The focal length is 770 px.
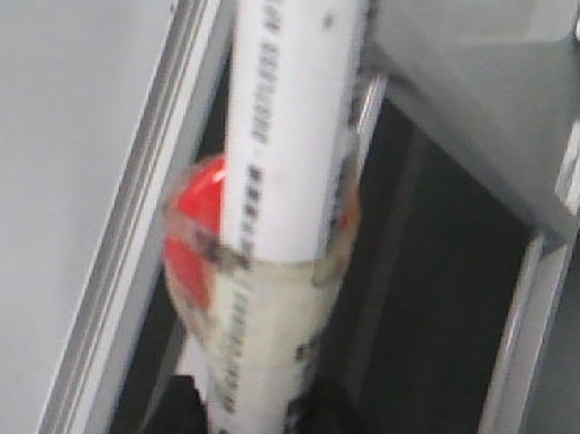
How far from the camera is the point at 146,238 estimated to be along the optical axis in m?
0.186

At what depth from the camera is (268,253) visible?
0.294 feet

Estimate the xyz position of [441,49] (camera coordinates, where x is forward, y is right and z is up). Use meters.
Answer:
(0.328, 0.064, 0.071)

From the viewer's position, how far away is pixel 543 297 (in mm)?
532

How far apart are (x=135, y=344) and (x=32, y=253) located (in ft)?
0.126

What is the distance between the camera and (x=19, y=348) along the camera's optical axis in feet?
0.548

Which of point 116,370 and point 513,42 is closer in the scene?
point 116,370

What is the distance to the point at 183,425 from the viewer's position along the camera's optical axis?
95 mm

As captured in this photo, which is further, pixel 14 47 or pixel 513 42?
pixel 513 42

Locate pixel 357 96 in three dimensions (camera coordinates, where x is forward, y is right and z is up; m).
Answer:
(0.085, 0.007, 0.013)

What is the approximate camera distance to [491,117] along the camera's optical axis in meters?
0.388

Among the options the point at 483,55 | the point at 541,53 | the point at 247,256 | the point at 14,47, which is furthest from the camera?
the point at 541,53

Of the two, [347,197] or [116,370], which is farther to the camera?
[116,370]

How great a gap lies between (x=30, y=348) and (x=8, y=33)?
0.224ft

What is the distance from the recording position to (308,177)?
0.085 meters

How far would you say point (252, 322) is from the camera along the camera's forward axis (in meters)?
0.094

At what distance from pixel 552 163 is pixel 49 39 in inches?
16.47

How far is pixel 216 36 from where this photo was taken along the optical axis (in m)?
0.193

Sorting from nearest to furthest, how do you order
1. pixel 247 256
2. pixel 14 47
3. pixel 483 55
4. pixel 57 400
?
pixel 247 256, pixel 14 47, pixel 57 400, pixel 483 55

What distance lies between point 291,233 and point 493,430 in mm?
453

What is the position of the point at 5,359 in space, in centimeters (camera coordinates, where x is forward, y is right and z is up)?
(16.4, -6.1, -3.1)

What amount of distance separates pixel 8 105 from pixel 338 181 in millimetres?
92
